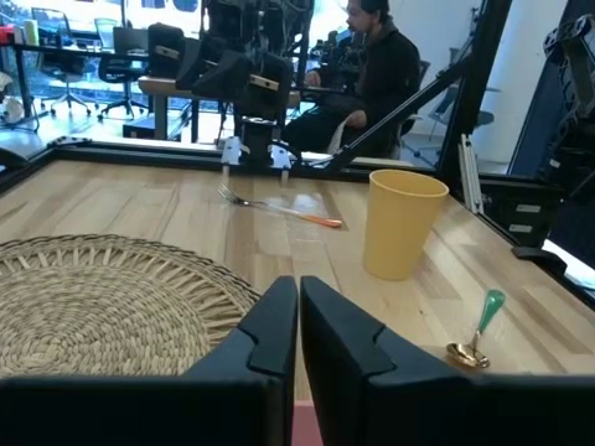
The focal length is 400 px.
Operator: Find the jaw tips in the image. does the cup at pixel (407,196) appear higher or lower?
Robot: In the image, the cup at pixel (407,196) appears higher than the jaw tips.
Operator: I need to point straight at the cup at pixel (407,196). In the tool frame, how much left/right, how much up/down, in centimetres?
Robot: Go 12.9 centimetres to the right and 5.0 centimetres down.
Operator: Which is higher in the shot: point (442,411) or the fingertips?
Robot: In the shot, the fingertips appear higher than point (442,411).
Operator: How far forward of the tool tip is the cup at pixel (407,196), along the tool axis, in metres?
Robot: About 0.280 metres along the axis.
